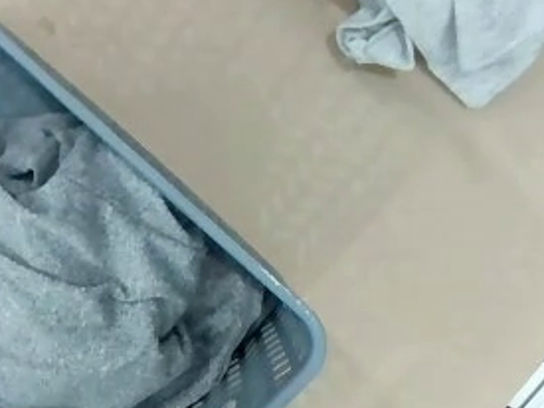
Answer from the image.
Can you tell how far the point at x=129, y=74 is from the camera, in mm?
445 millimeters or so.
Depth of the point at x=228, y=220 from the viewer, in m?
0.457 meters from the camera.
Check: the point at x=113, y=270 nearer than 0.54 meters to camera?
Yes
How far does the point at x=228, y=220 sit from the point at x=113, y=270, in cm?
Looks like 9.7 centimeters.
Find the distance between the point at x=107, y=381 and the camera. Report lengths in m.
Roughly 0.389 meters from the viewpoint.
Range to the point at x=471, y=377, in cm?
47.6 centimeters, roughly.
